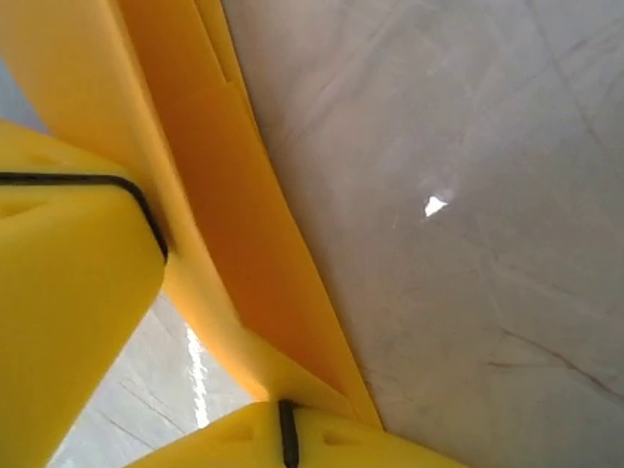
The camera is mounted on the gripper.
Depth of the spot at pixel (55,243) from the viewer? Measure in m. 0.060 m
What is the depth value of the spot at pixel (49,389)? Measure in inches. 2.5 in
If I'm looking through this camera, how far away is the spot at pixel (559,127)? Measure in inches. 2.0 in
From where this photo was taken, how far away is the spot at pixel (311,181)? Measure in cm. 7.1 cm
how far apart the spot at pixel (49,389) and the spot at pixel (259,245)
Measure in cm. 3.0 cm
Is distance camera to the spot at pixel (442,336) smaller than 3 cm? no
